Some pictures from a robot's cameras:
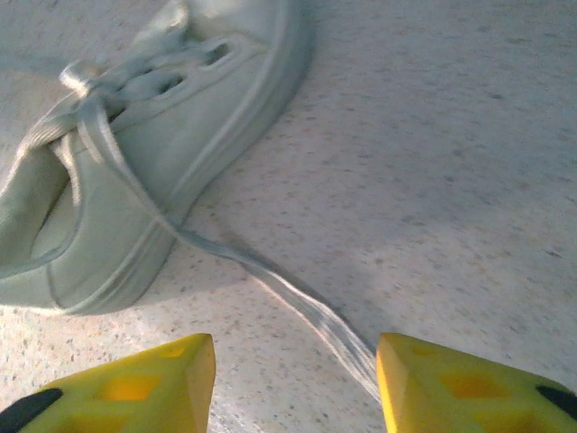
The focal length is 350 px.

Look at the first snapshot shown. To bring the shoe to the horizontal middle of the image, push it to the right.
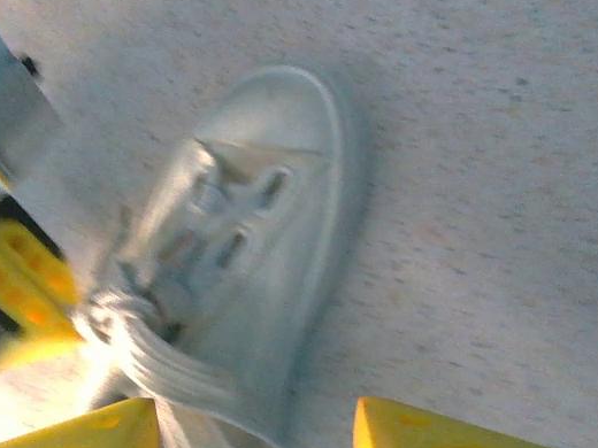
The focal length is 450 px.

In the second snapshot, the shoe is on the left.
